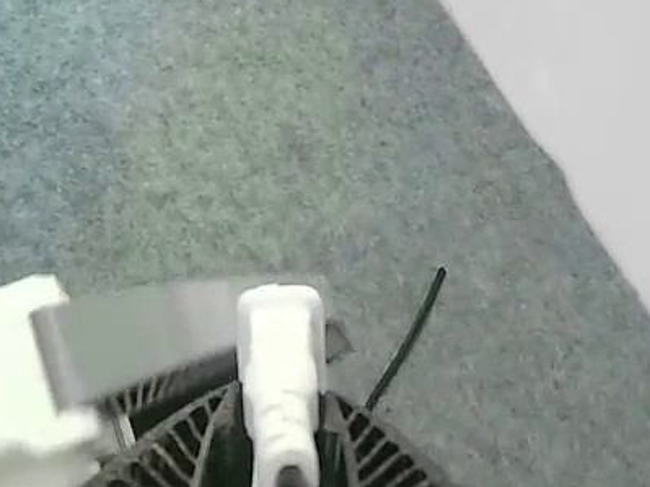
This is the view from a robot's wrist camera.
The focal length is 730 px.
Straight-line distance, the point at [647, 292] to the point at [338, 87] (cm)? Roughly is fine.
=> Just about 26cm.
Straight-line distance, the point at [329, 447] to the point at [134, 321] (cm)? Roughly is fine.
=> Just about 6cm.
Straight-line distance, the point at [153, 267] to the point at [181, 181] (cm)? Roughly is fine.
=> Just about 6cm.
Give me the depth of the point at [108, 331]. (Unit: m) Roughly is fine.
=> The camera is 0.14m from the point at [108, 331].
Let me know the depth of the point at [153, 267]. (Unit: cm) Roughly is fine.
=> The point at [153, 267] sits about 42cm away.
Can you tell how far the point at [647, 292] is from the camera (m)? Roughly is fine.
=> Approximately 0.52m.
